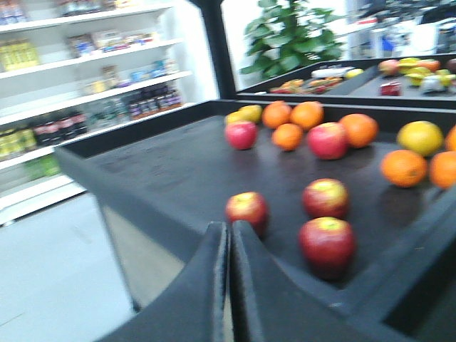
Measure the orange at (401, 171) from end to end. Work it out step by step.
Real size: about 7.2 cm
Edges: (395, 184), (412, 151)
Apparent size = sqrt((412 - 395)^2 + (184 - 151)^2) = 37 px
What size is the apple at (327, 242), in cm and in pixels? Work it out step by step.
Real size: about 8.4 cm
Edges: (318, 218), (341, 277)
Apparent size = sqrt((341 - 318)^2 + (277 - 218)^2) = 63 px
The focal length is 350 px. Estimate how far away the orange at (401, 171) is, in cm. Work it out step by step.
Depth = focal length * real size / apparent size = 350 * 7.2 / 37 = 68.1 cm
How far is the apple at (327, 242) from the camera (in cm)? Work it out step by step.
Depth = focal length * real size / apparent size = 350 * 8.4 / 63 = 46.7 cm
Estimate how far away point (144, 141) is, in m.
1.385
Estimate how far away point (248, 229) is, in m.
0.107
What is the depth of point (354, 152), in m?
0.926
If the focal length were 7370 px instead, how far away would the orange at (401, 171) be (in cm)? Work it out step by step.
Depth = focal length * real size / apparent size = 7370 * 7.2 / 37 = 1434.2 cm
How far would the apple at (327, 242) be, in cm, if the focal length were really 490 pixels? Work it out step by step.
Depth = focal length * real size / apparent size = 490 * 8.4 / 63 = 65.3 cm
